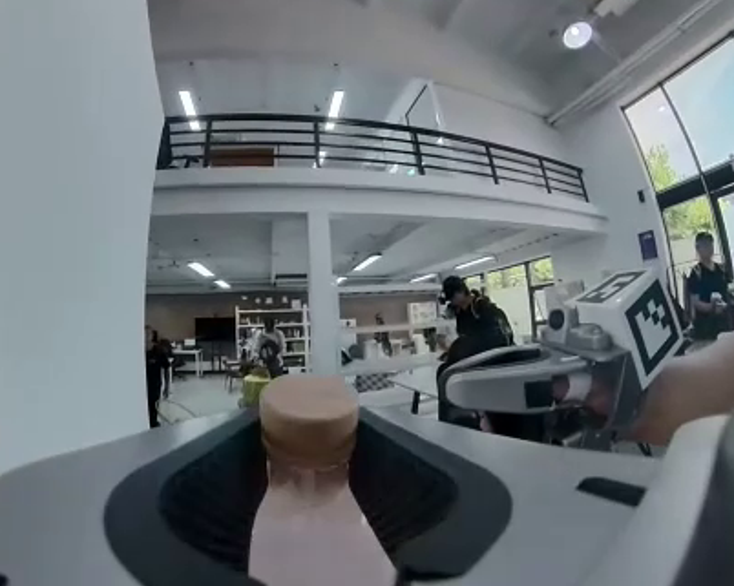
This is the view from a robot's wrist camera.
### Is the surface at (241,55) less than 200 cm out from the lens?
No.

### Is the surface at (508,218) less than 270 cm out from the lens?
No.

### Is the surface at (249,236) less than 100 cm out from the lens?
No.

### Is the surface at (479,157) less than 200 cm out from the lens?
No.

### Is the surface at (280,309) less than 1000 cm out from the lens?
Yes.

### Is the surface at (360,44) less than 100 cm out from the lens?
No.

